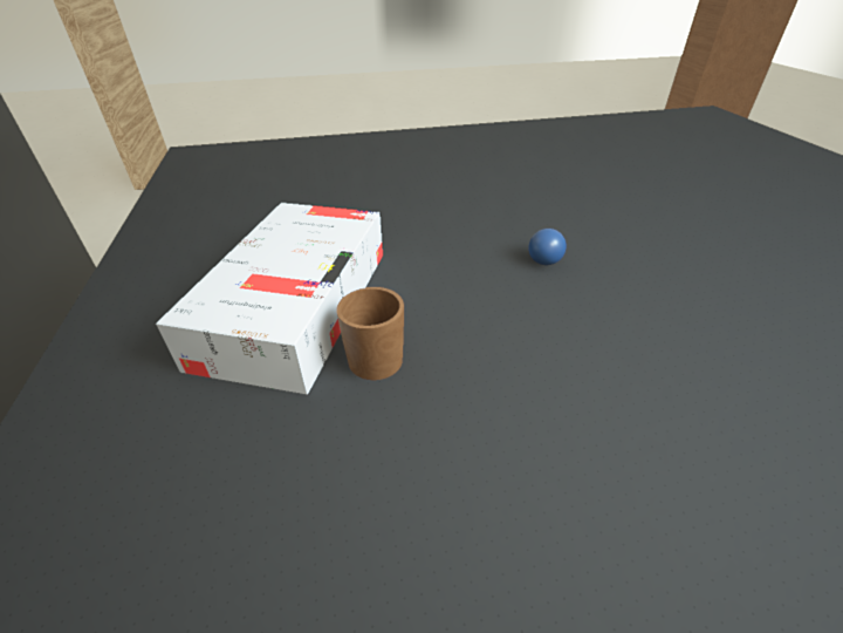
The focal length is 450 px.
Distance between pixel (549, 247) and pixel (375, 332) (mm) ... 237 mm
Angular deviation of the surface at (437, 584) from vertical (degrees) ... 90°
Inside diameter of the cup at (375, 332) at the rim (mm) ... 46 mm
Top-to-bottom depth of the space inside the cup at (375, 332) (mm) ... 56 mm
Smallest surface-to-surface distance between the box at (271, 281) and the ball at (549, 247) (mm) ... 164 mm
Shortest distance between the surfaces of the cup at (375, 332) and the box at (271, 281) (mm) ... 16 mm
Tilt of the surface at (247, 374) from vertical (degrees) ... 0°
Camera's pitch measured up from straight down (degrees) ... 51°
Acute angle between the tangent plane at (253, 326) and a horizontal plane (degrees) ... 0°
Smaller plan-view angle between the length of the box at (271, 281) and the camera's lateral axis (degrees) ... 77°
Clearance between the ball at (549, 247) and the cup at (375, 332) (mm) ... 191 mm
